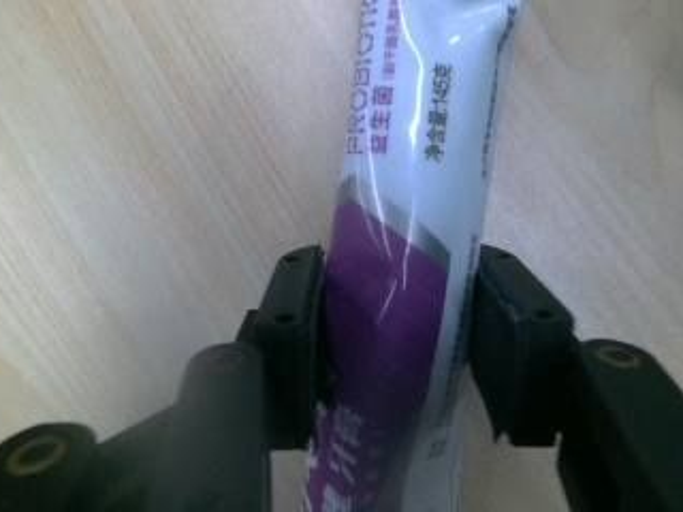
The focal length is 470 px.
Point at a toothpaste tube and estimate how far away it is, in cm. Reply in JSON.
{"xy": [436, 43], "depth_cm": 6.9}
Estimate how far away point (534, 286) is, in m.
0.08
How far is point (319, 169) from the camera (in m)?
0.11
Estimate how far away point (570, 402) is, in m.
0.07
